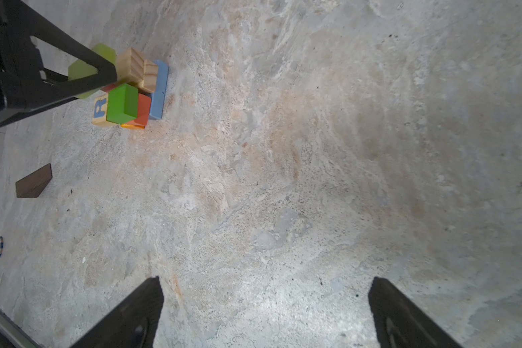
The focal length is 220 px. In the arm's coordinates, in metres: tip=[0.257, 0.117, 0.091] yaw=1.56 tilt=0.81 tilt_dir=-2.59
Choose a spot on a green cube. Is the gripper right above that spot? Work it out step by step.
Green cube: at (122, 103)
Where the gripper would land: (315, 257)
Error right in the image ≈ -0.174 m
Error up in the image ≈ 0.130 m
Image right, in the arm's axes = (cos(yaw), sin(yaw)) = (cos(1.56), sin(1.56)) = (0.011, 1.000)
Image up, in the arm's axes = (-sin(yaw), cos(yaw)) = (-1.000, 0.011)
Move = error right · image right + error up · image up = -0.174 · (0.011, 1.000) + 0.130 · (-1.000, 0.011) = (-0.132, -0.173) m
Goal = tip + move = (0.257, 0.117) + (-0.132, -0.173) = (0.125, -0.056) m
Distance to move = √((-0.132)² + (-0.173)²) = 0.218 m
Lined up (within 0.02 m)? 0.218 ≥ 0.02, so no
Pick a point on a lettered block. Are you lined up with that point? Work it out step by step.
Lettered block: at (100, 111)
Where the gripper would land: (315, 257)
Error right in the image ≈ -0.215 m
Error up in the image ≈ 0.131 m
Image right, in the arm's axes = (cos(yaw), sin(yaw)) = (cos(1.56), sin(1.56)) = (0.011, 1.000)
Image up, in the arm's axes = (-sin(yaw), cos(yaw)) = (-1.000, 0.011)
Move = error right · image right + error up · image up = -0.215 · (0.011, 1.000) + 0.131 · (-1.000, 0.011) = (-0.133, -0.214) m
Goal = tip + move = (0.257, 0.117) + (-0.133, -0.214) = (0.124, -0.097) m
Distance to move = √((-0.133)² + (-0.214)²) = 0.252 m
Lined up (within 0.02 m)? 0.252 ≥ 0.02, so no
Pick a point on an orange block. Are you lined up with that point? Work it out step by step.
Orange block: at (143, 109)
Where the gripper would land: (315, 257)
Error right in the image ≈ -0.174 m
Error up in the image ≈ 0.132 m
Image right, in the arm's axes = (cos(yaw), sin(yaw)) = (cos(1.56), sin(1.56)) = (0.011, 1.000)
Image up, in the arm's axes = (-sin(yaw), cos(yaw)) = (-1.000, 0.011)
Move = error right · image right + error up · image up = -0.174 · (0.011, 1.000) + 0.132 · (-1.000, 0.011) = (-0.134, -0.173) m
Goal = tip + move = (0.257, 0.117) + (-0.134, -0.173) = (0.123, -0.056) m
Distance to move = √((-0.134)² + (-0.173)²) = 0.219 m
Lined up (within 0.02 m)? 0.219 ≥ 0.02, so no
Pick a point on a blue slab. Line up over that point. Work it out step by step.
Blue slab: at (159, 92)
Where the gripper would land: (315, 257)
Error right in the image ≈ -0.171 m
Error up in the image ≈ 0.156 m
Image right, in the arm's axes = (cos(yaw), sin(yaw)) = (cos(1.56), sin(1.56)) = (0.011, 1.000)
Image up, in the arm's axes = (-sin(yaw), cos(yaw)) = (-1.000, 0.011)
Move = error right · image right + error up · image up = -0.171 · (0.011, 1.000) + 0.156 · (-1.000, 0.011) = (-0.158, -0.169) m
Goal = tip + move = (0.257, 0.117) + (-0.158, -0.169) = (0.099, -0.052) m
Distance to move = √((-0.158)² + (-0.169)²) = 0.231 m
Lined up already (within 0.02 m)? 0.231 ≥ 0.02, so no
